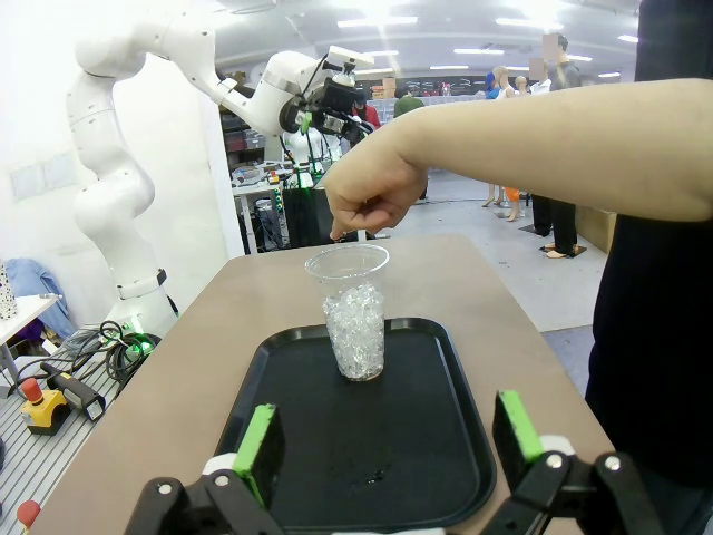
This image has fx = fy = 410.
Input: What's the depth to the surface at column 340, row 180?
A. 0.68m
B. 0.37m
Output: B.
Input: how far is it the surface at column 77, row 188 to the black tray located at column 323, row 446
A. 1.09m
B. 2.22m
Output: B.
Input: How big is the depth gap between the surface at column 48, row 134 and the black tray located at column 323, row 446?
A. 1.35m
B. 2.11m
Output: A.
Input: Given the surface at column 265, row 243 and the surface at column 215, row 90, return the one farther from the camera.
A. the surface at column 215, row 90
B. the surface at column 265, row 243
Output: B.
